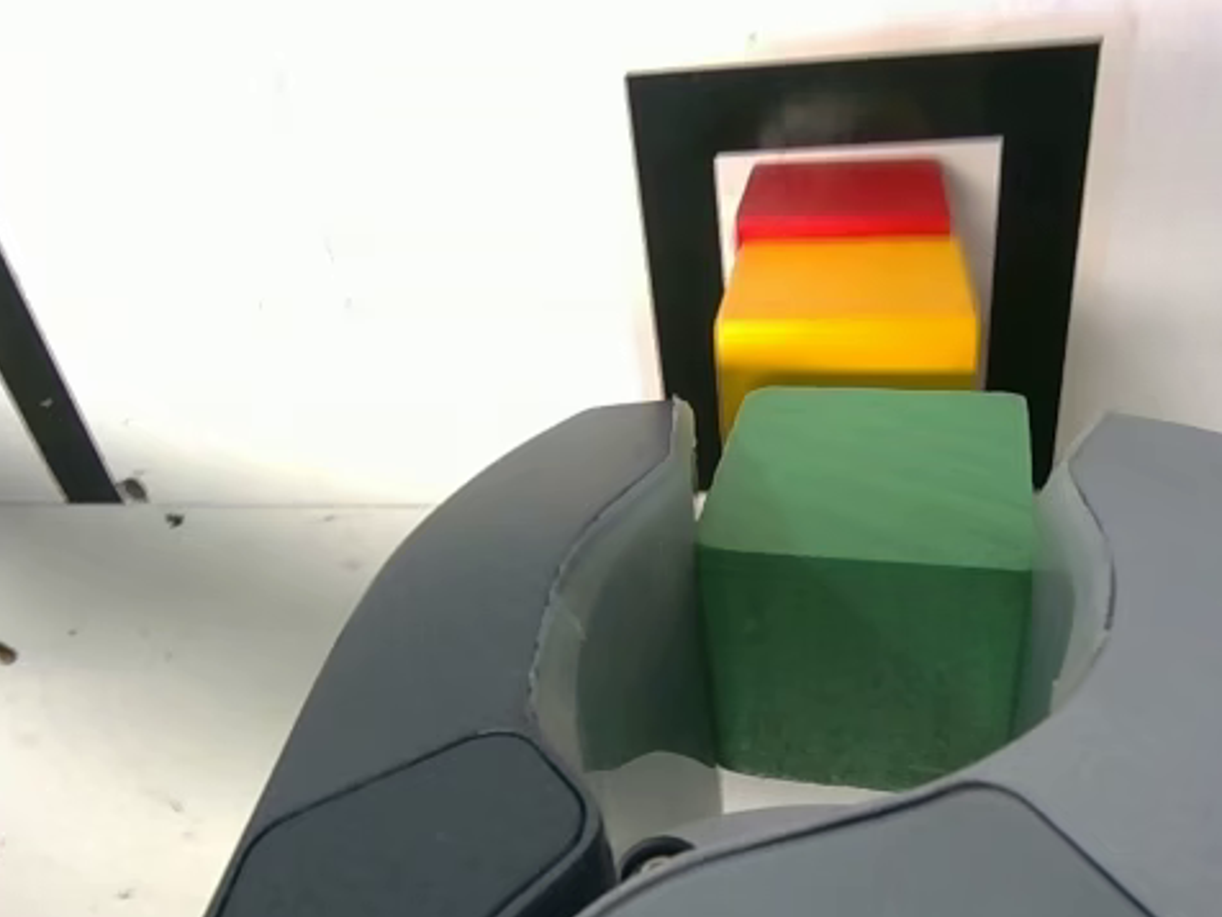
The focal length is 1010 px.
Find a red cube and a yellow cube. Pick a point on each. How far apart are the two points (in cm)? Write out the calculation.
Red cube: pixel (840, 196), depth ≈ 19.8 cm
Yellow cube: pixel (845, 322), depth ≈ 15.8 cm
Difference in the image plane ≈ 3.2 cm
Depth difference = 19.8 - 15.8 = 4.0 cm
Distance = √(difference in the image plane² + depth difference²) = √(3.2² + 4.0²) = 5.1 cm
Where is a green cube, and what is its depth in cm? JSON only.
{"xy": [866, 581], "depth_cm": 11.3}
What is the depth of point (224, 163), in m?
0.237
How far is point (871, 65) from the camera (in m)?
0.207
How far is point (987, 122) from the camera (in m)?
0.210
